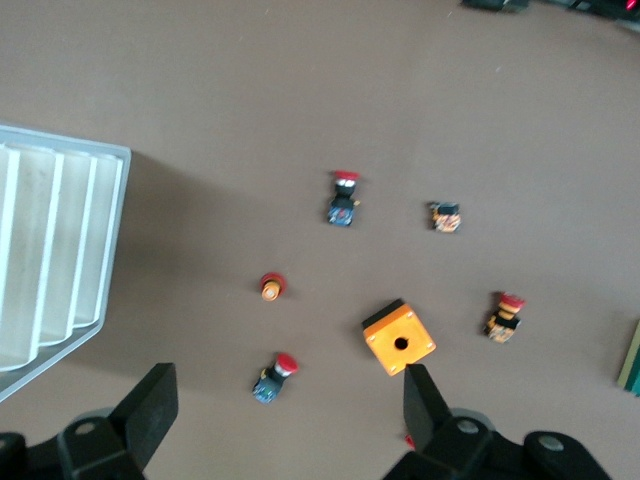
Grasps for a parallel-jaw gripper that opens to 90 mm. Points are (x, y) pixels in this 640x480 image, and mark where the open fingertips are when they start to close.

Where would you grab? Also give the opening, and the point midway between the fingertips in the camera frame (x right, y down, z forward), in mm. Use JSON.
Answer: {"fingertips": [[257, 280], [288, 290]], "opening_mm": 49, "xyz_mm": [-76, 62, 589]}

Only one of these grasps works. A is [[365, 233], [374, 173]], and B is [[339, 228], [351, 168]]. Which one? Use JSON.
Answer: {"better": "B", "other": "misses"}

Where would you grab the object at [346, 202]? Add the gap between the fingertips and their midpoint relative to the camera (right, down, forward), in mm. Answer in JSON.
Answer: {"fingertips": [[324, 195], [361, 201]], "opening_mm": 56, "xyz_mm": [31, -69, 578]}

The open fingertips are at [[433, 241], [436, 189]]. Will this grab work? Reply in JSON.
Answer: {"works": true}

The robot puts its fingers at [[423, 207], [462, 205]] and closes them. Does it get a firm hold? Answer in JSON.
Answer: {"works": true}

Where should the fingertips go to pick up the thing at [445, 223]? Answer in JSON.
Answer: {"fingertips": [[430, 237], [454, 192]]}

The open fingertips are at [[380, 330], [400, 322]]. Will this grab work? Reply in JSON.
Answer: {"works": false, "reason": "too_narrow"}

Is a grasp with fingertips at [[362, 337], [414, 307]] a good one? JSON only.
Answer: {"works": true}

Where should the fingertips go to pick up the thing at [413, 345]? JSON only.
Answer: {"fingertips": [[363, 337], [418, 315]]}

